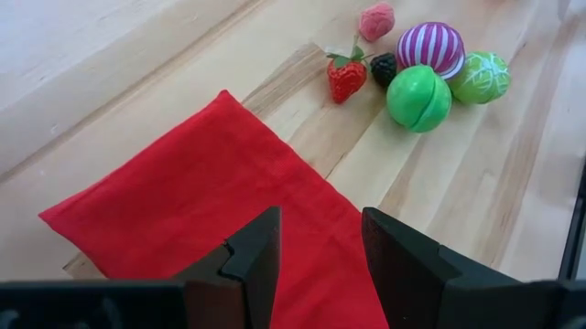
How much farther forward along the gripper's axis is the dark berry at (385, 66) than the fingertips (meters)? about 0.191 m
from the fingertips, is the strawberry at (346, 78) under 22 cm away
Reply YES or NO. YES
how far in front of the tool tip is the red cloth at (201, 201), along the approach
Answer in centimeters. about 7.3 cm
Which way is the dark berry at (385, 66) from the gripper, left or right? right
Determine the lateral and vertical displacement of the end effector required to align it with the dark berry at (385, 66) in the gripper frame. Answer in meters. 0.071 m to the right; 0.050 m up
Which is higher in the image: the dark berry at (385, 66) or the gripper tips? the dark berry at (385, 66)
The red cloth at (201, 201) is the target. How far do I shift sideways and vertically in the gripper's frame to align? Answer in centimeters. 7.0 cm to the left; 2.9 cm down
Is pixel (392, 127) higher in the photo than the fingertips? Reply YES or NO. YES
